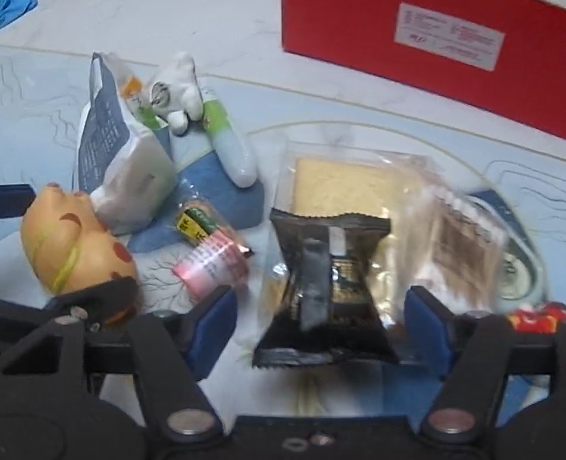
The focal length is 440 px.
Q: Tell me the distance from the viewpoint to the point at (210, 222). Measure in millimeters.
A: Depth: 242 millimeters.
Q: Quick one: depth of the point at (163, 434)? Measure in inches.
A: It's roughly 2.3 inches from the lens.
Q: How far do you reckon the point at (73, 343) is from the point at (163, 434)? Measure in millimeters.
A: About 34 millimeters apart.
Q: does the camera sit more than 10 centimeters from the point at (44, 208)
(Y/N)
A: Y.
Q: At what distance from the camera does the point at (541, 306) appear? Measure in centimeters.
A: I'd say 21.7 centimeters.
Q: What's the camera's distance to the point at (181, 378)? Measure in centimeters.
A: It's 7.1 centimeters away.
